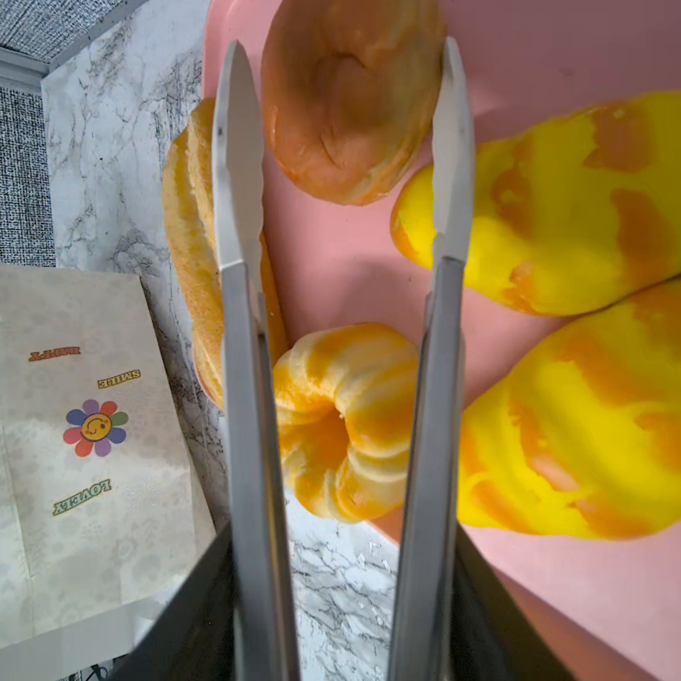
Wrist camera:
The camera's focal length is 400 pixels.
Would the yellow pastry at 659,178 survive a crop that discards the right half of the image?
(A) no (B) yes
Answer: A
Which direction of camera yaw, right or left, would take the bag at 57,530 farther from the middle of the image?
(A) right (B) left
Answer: A
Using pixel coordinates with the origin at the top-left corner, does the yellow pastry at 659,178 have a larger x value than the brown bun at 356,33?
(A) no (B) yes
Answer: B
